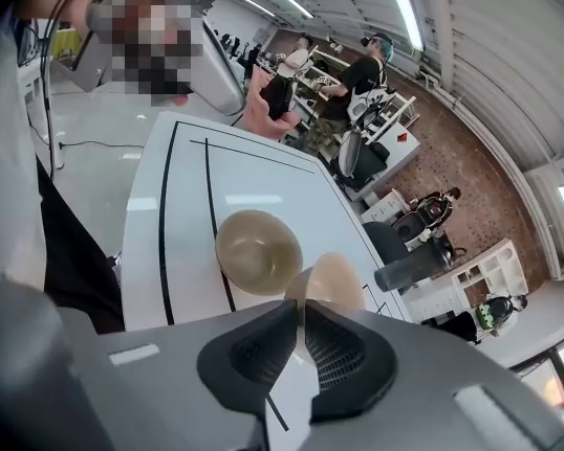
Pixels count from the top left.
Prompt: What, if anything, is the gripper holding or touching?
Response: A beige cup or bowl

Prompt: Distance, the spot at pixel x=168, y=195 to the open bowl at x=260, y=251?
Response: 169 millimetres

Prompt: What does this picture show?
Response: A gripper with black fingertips works over a white table marked with black lines, with beige bowl-like containers in front of it and people in a workshop-like room behind.

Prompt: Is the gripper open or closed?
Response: The gripper is nearly closed, with its two fingertips pinched close together.

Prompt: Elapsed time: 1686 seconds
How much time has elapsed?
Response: 1686 seconds

